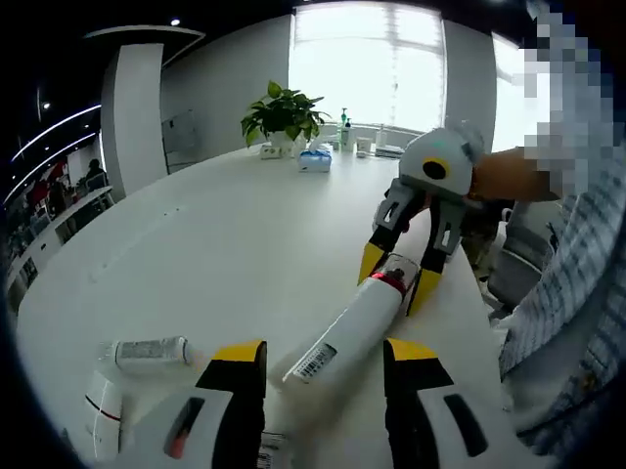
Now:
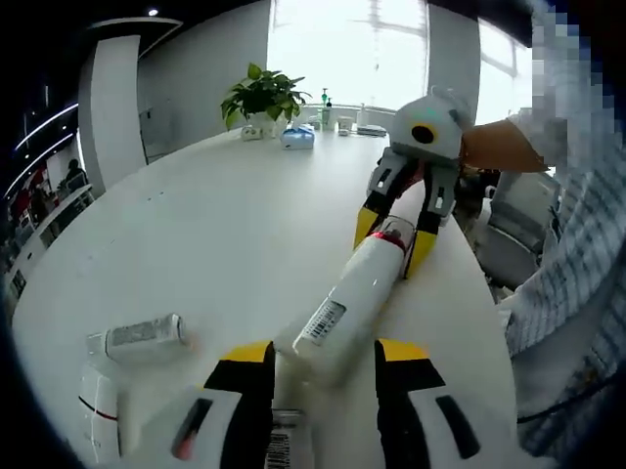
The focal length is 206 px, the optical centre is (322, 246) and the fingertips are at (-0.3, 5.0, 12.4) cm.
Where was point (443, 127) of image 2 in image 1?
[455, 162]
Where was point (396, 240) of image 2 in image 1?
[396, 283]
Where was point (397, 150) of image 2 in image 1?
[405, 182]
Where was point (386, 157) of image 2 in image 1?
[394, 189]
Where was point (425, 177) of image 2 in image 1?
[433, 211]
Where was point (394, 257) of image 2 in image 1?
[393, 299]
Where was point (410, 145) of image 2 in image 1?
[420, 178]
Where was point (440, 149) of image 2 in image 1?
[451, 184]
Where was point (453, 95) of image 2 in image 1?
[466, 127]
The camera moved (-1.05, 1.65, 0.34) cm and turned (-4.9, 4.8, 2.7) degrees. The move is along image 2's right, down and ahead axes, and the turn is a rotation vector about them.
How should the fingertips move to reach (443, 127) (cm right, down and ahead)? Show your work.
In image 1: (455, 162)
Lens distortion: too large to triangulate
Depth ≈ 14.5 cm
Right of the camera ≈ 11.4 cm
Down from the camera ≈ -11.1 cm
From the fingertips = (right, down, depth) - fingertips = (11.4, -11.1, 14.5) - (-0.3, 5.0, 12.4) = (11.7, -16.1, 2.1) cm
Is that point where the fingertips would close? no
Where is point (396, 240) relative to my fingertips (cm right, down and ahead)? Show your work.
In image 1: (396, 283)
Lens distortion: too large to triangulate
Depth ≈ 17.0 cm
Right of the camera ≈ 6.4 cm
Down from the camera ≈ -0.5 cm
From the fingertips = (right, down, depth) - fingertips = (6.4, -0.5, 17.0) - (-0.3, 5.0, 12.4) = (6.7, -5.5, 4.6) cm
Is that point where the fingertips would close? no
